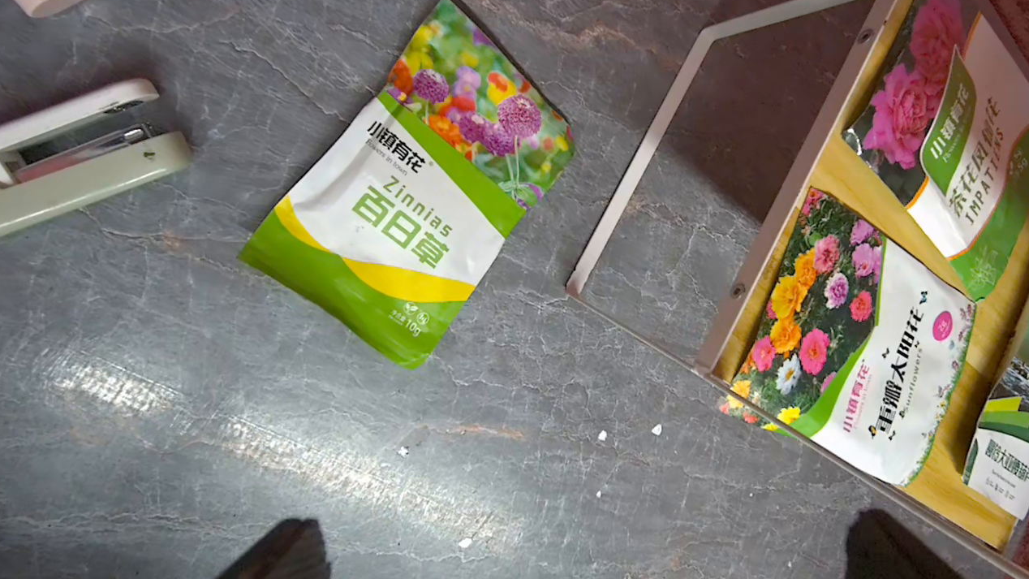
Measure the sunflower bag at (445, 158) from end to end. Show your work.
Physical span ≈ 17.3 cm
Endpoints: (328, 311), (516, 67)
Span in the image = √((516 − 328)² + (311 − 67)²) = 308 px
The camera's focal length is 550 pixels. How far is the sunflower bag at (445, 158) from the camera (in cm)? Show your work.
Depth = focal length × physical span ÷ span in the image = 550 × 17.3 ÷ 308 = 30.9 cm
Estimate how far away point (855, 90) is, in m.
0.250
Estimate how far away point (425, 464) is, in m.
0.353
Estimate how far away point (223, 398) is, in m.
0.301
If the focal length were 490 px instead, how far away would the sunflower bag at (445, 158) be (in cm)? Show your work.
Depth = focal length × physical span ÷ span in the image = 490 × 17.3 ÷ 308 = 27.5 cm
